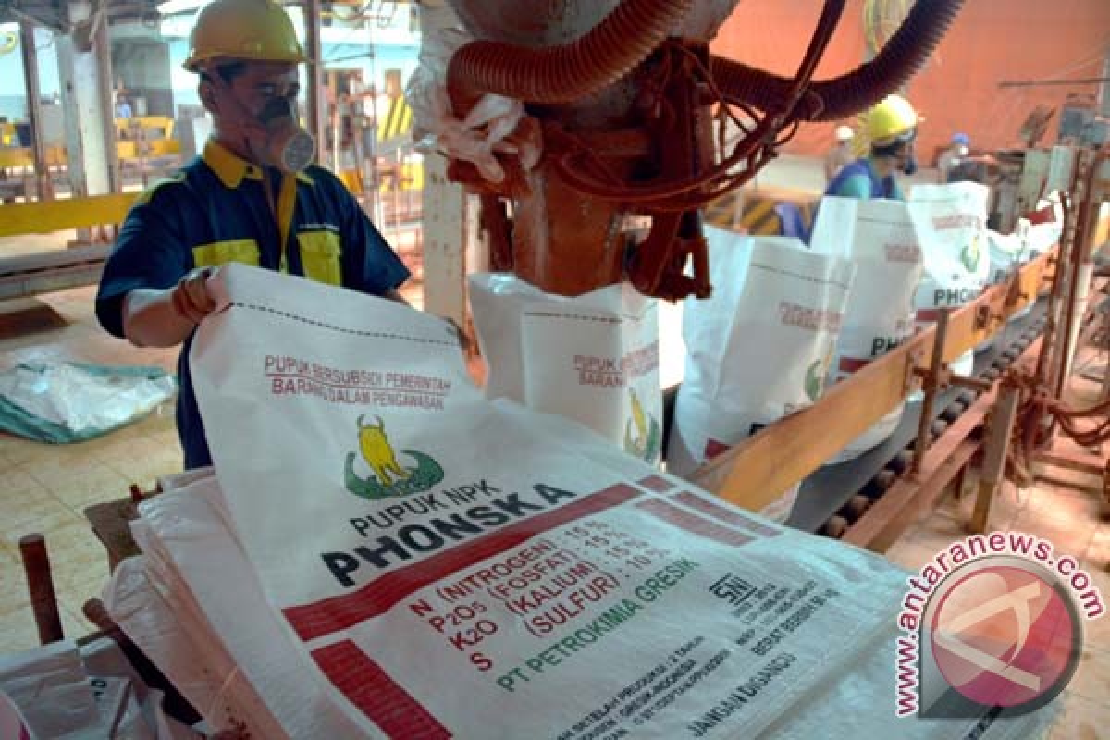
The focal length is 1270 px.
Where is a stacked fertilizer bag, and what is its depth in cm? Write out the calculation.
Position in the image: (755, 346)
Endpoints: (685, 476), (796, 239)
Size in the image = sqrt((796 - 685)**2 + (476 - 239)**2) = 262 px
Real size ~ 53.1 cm
Depth = focal length * real size / size in the image = 1270 * 53.1 / 262 = 257.4 cm
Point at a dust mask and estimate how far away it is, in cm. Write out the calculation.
Position in the image: (276, 134)
Endpoints: (232, 97), (311, 161)
Size in the image = sqrt((311 - 232)**2 + (161 - 97)**2) = 102 px
Real size ~ 19.3 cm
Depth = focal length * real size / size in the image = 1270 * 19.3 / 102 = 240.3 cm
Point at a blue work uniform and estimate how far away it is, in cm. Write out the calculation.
Position in the image: (241, 234)
Endpoints: (97, 296), (359, 208)
Size in the image = sqrt((359 - 97)**2 + (296 - 208)**2) = 276 px
Real size ~ 52.6 cm
Depth = focal length * real size / size in the image = 1270 * 52.6 / 276 = 242.0 cm
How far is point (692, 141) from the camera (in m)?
2.181
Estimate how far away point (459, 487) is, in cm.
171.5
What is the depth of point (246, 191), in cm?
241.6
